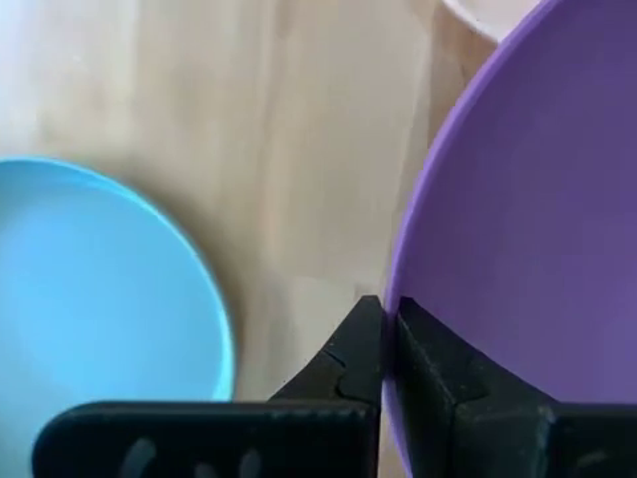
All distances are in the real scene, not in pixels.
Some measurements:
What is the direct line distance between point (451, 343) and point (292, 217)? About 14.5 centimeters.
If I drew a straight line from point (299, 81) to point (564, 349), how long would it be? The distance is about 15.5 centimeters.
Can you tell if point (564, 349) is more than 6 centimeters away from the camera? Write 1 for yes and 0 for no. 1
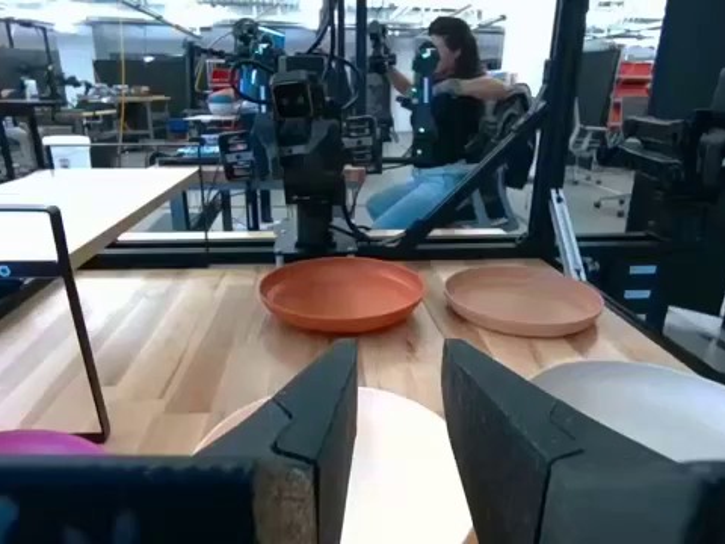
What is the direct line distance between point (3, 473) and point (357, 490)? About 31.4 centimeters.
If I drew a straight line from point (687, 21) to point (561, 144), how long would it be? The distance is about 175.3 centimeters.
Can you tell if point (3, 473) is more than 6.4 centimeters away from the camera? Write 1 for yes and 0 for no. 0
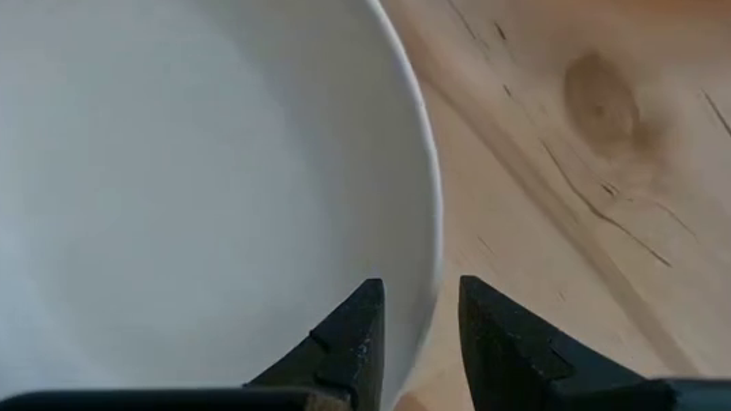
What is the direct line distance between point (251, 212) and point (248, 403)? About 12.0 centimeters.
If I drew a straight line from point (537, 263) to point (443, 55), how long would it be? The distance is about 6.7 centimeters.
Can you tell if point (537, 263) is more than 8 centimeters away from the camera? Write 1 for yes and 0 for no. 1
